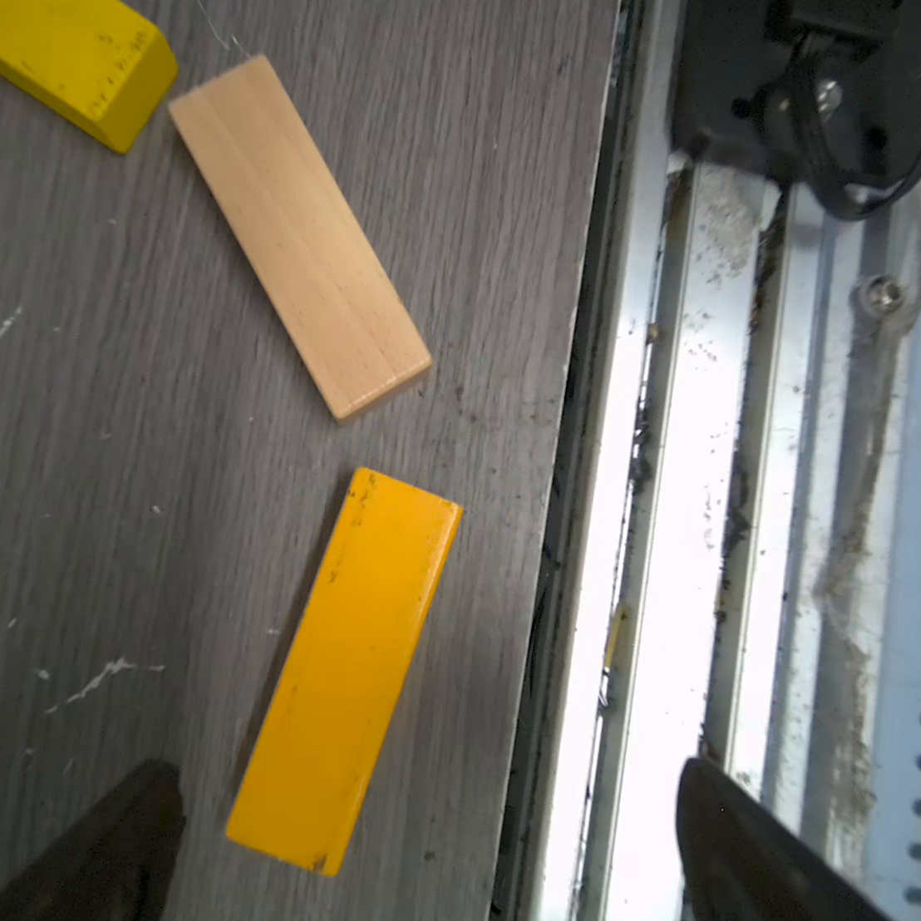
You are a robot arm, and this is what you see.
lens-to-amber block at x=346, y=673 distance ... 5.5 inches
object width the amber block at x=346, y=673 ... 1.2 inches
